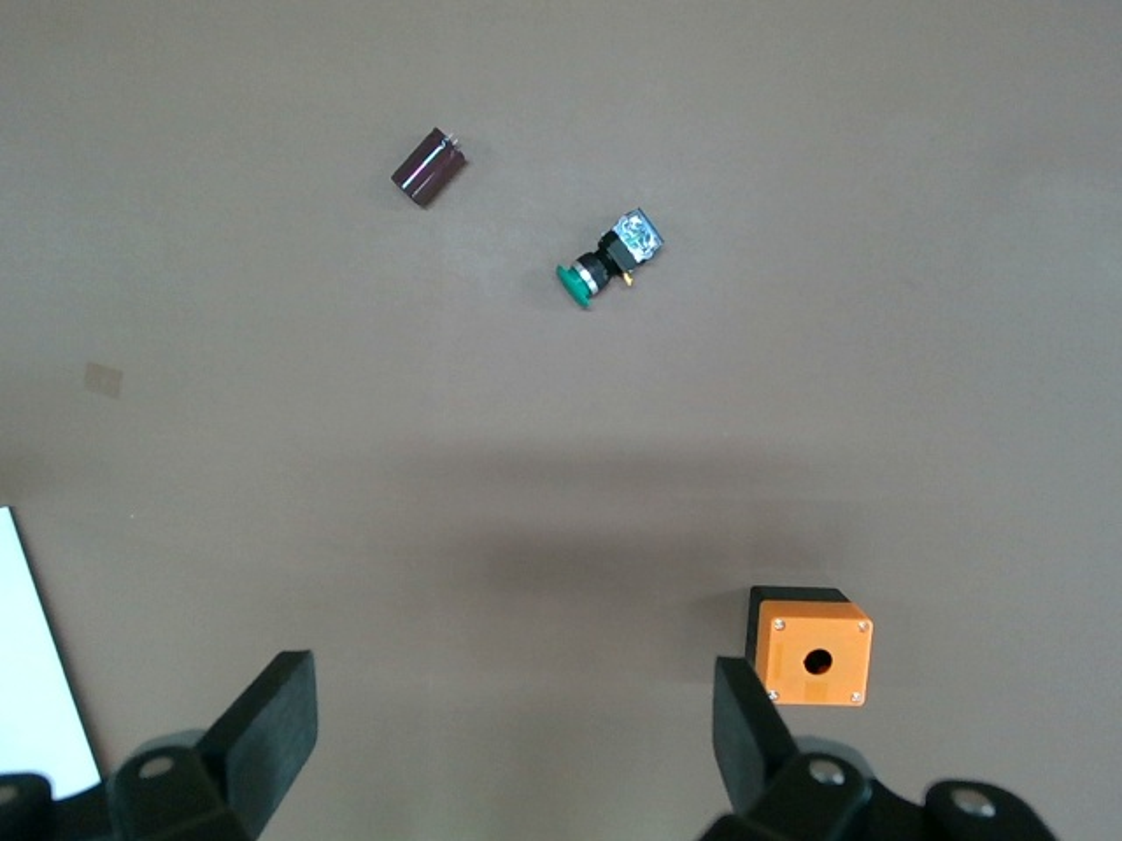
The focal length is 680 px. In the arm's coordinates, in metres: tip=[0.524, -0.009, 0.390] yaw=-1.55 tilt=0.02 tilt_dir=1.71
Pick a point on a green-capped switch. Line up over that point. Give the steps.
Green-capped switch: at (603, 263)
Spot straight below the gripper: (557, 439)
Error right in the image ~ 0.038 m
Error up in the image ~ 0.137 m
Image right, in the arm's axes = (cos(yaw), sin(yaw)) = (cos(-1.55), sin(-1.55)) = (0.021, -1.000)
Image up, in the arm's axes = (-sin(yaw), cos(yaw)) = (1.000, 0.021)
Move = error right * image right + error up * image up = 0.038 * (0.021, -1.000) + 0.137 * (1.000, 0.021) = (0.138, -0.035) m
Goal = tip + move = (0.524, -0.009) + (0.138, -0.035) = (0.662, -0.044) m
Length of the move = sqrt(0.138**2 + (-0.035)**2) = 0.142 m
Lined up before moving (within 0.02 m)? 0.142 >= 0.02, so no
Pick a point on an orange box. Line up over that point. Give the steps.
Orange box: at (810, 654)
Spot straight below the gripper: (557, 439)
Error right in the image ~ 0.198 m
Error up in the image ~ -0.167 m
Image right, in the arm's axes = (cos(yaw), sin(yaw)) = (cos(-1.55), sin(-1.55)) = (0.021, -1.000)
Image up, in the arm's axes = (-sin(yaw), cos(yaw)) = (1.000, 0.021)
Move = error right * image right + error up * image up = 0.198 * (0.021, -1.000) + (-0.167) * (1.000, 0.021) = (-0.163, -0.202) m
Goal = tip + move = (0.524, -0.009) + (-0.163, -0.202) = (0.361, -0.211) m
Length of the move = sqrt((-0.163)**2 + (-0.202)**2) = 0.260 m
Lined up before moving (within 0.02 m)? 0.260 >= 0.02, so no
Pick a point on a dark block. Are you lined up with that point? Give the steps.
Dark block: at (430, 169)
Spot straight below the gripper: (557, 439)
Error right in the image ~ -0.091 m
Error up in the image ~ 0.208 m
Image right, in the arm's axes = (cos(yaw), sin(yaw)) = (cos(-1.55), sin(-1.55)) = (0.021, -1.000)
Image up, in the arm's axes = (-sin(yaw), cos(yaw)) = (1.000, 0.021)
Move = error right * image right + error up * image up = -0.091 * (0.021, -1.000) + 0.208 * (1.000, 0.021) = (0.206, 0.095) m
Goal = tip + move = (0.524, -0.009) + (0.206, 0.095) = (0.730, 0.086) m
Length of the move = sqrt(0.206**2 + 0.095**2) = 0.227 m
Lined up (within 0.02 m)? 0.227 >= 0.02, so no
